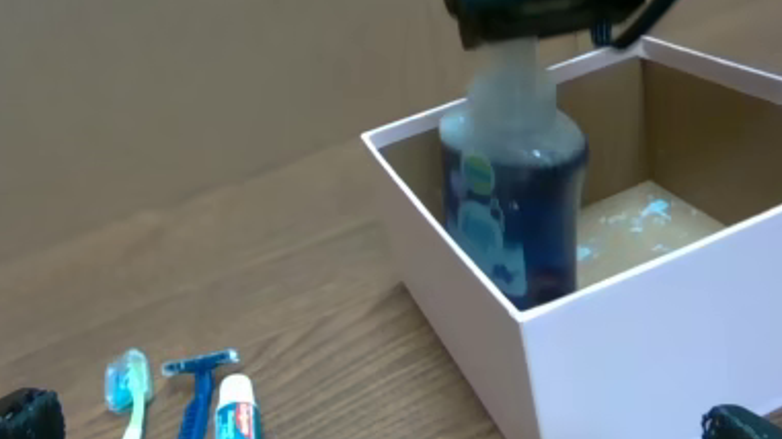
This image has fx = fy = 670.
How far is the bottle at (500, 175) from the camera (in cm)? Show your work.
Real size ≈ 6.3 cm
Edges: (444, 178), (583, 171)
Size in the image = √((583 - 444)² + (178 - 171)²) = 139 px
Distance from the camera = focal length · real size / size in the image = 670 · 6.3 / 139 = 30.4 cm
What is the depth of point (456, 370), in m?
0.343
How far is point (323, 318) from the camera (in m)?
0.408
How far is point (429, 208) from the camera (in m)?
0.396
